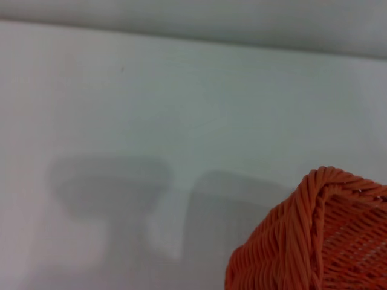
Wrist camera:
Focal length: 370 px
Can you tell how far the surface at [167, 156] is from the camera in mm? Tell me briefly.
Close to 345 millimetres.
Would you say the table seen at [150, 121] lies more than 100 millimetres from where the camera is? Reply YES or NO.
YES
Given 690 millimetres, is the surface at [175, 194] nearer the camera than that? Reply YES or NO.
YES
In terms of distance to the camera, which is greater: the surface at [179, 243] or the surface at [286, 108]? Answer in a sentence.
The farther one is the surface at [286, 108].
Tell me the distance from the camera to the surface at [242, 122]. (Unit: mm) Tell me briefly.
Roughly 385 millimetres from the viewpoint.
